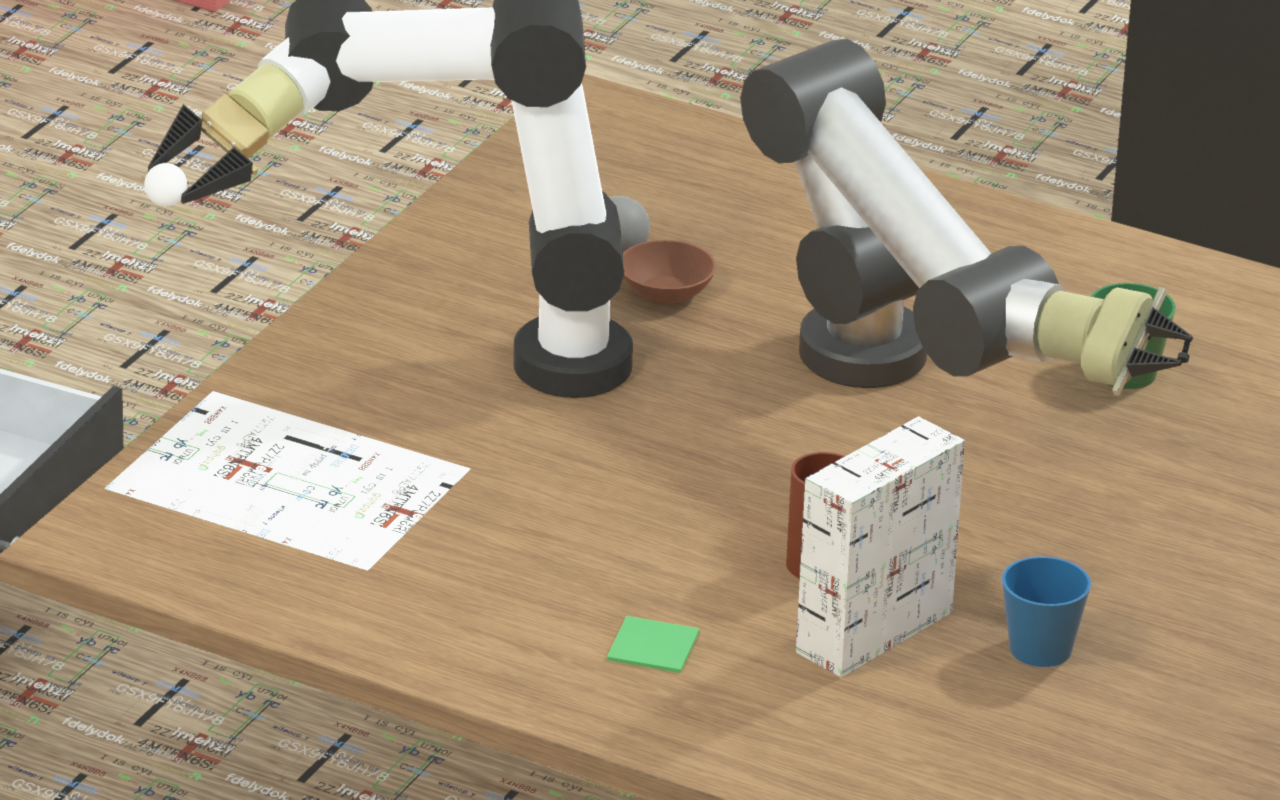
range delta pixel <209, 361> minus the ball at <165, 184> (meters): 1.32
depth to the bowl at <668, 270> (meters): 5.74
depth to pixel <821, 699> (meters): 5.08
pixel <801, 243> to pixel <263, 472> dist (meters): 0.61
